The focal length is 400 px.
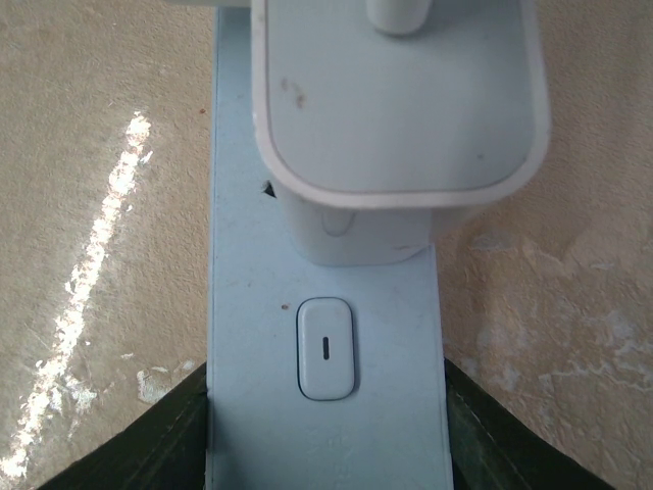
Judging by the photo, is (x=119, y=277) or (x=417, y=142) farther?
(x=119, y=277)

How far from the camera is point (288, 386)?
0.07m

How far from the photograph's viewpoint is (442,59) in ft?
0.12

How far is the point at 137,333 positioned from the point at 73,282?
0.071 feet

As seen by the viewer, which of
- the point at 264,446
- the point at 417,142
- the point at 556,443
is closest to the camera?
the point at 417,142

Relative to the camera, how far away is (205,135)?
0.361ft

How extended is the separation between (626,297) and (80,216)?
0.15m

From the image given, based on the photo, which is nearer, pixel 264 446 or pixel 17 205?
pixel 264 446

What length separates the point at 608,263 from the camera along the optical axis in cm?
10.6

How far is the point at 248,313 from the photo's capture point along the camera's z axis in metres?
0.07

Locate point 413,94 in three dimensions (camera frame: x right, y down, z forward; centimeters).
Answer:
(0.8, -1.4, 3.7)

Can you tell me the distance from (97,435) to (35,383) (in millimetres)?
20

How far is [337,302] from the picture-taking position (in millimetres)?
74

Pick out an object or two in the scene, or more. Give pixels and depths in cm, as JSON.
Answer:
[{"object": "white rounded switch", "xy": [325, 347], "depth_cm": 7.2}]

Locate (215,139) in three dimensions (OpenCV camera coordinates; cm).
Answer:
(-2.2, -2.1, 8.1)

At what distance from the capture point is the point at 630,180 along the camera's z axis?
0.11 meters

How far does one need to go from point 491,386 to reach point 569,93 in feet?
0.28

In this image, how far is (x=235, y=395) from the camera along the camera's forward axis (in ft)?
0.24
